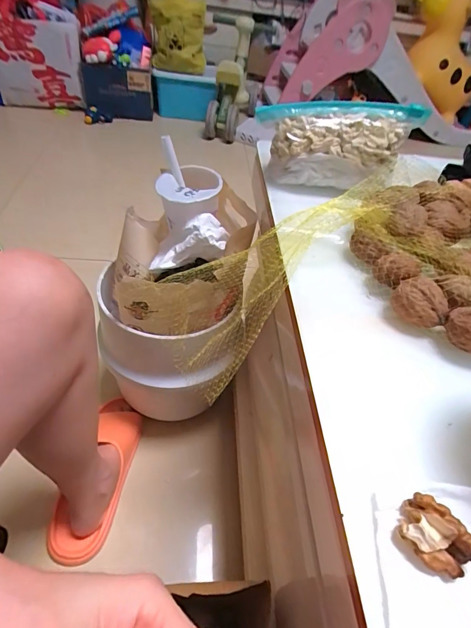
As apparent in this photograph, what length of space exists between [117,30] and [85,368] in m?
1.784

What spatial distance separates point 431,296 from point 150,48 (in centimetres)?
199.5

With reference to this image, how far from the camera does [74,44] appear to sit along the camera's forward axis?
4.872 ft

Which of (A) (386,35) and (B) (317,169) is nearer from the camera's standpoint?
(B) (317,169)

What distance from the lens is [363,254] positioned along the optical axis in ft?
1.028

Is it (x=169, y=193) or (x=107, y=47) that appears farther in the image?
(x=107, y=47)

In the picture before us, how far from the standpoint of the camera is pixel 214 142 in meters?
1.827

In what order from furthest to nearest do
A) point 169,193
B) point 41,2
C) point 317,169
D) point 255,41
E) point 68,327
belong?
1. point 255,41
2. point 41,2
3. point 169,193
4. point 317,169
5. point 68,327

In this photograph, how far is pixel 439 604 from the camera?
0.524 ft

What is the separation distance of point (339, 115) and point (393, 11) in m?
2.066

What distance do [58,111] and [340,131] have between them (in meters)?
1.781

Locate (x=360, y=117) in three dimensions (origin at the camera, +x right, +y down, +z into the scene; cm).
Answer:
(13.4, -21.1, 38.6)

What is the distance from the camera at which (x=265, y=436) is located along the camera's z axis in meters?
0.591

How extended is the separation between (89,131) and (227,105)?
0.662m

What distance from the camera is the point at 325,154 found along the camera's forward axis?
1.277 feet

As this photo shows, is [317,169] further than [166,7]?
No

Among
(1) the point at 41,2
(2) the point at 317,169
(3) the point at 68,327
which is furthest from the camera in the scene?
(1) the point at 41,2

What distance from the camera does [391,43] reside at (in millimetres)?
1817

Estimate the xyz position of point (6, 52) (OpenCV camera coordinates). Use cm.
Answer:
(-92.5, -105.4, 145.1)

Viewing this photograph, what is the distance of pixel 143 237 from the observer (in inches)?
20.86

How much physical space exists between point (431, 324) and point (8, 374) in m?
0.317

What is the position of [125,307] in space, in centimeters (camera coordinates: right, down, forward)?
(-14.4, -0.9, 47.2)

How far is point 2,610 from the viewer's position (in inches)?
5.58
